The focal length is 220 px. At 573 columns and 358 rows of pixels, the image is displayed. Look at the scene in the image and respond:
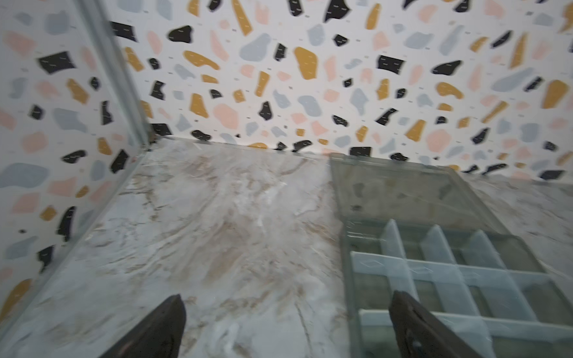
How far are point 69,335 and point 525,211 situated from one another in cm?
80.4

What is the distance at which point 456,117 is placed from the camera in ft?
1.571

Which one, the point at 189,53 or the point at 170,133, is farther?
the point at 170,133

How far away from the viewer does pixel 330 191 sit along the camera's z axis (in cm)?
45.3

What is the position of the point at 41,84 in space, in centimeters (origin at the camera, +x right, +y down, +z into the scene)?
(-35.3, -12.8, 32.5)

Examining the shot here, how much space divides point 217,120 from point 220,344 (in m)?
0.409

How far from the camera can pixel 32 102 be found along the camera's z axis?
31.5 centimetres

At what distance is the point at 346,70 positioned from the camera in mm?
429

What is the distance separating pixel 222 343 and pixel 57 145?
38.1 cm

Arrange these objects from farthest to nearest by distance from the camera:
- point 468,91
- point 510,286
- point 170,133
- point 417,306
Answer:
point 170,133 > point 468,91 > point 510,286 > point 417,306

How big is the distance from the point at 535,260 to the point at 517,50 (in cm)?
33.8

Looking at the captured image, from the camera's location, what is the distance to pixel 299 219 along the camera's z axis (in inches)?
15.71

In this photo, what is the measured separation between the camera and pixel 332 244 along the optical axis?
14.56 inches

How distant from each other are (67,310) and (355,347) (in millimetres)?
360

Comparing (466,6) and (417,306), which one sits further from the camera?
(466,6)

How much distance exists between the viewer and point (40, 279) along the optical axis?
0.344 metres

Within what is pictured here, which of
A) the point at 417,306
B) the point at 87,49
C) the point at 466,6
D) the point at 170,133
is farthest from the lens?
the point at 170,133

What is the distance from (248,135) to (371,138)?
298mm

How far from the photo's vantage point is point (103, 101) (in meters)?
0.428

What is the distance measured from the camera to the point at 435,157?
55.0cm

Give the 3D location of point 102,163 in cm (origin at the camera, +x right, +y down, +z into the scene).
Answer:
(-36.4, -2.9, 44.2)

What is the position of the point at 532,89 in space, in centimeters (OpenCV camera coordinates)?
(48.5, -16.5, 42.9)

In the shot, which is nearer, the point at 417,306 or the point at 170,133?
the point at 417,306
